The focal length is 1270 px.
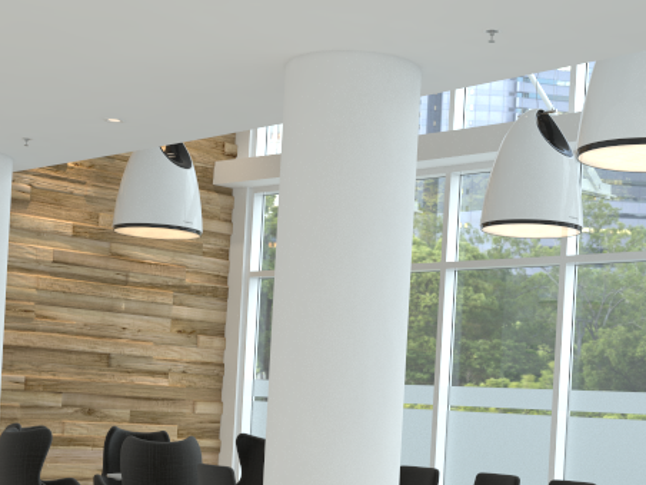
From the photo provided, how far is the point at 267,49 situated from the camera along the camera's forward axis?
19.8 ft

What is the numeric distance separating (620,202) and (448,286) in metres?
2.26

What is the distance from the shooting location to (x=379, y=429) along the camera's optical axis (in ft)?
19.2

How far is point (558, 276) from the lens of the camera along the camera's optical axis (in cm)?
1363

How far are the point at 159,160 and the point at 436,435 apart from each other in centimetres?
454

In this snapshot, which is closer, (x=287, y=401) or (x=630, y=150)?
(x=287, y=401)

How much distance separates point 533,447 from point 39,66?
846cm

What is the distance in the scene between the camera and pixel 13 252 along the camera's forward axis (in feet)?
47.9

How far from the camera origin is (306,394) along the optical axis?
5.82 metres

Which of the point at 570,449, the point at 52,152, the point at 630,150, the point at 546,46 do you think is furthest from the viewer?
the point at 570,449

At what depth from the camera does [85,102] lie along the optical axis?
7.28 meters

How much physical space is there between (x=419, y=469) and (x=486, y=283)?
3262mm

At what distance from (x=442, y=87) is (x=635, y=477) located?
7.27 m

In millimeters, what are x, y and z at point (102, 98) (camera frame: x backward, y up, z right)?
(-7155, 788, -1222)

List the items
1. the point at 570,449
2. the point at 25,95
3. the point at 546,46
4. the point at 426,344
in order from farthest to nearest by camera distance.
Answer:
1. the point at 426,344
2. the point at 570,449
3. the point at 25,95
4. the point at 546,46

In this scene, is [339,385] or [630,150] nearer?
[339,385]

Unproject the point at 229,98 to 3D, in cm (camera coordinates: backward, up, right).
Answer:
(-701, 77, -51)

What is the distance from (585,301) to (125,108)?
7.26m

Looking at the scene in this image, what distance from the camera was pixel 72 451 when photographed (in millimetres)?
14923

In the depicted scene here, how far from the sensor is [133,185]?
40.2 ft

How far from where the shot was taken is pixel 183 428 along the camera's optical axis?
16.1m

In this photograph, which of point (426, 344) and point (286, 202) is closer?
point (286, 202)

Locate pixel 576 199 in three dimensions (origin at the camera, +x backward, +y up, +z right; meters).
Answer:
(-10.88, 0.35, 2.14)
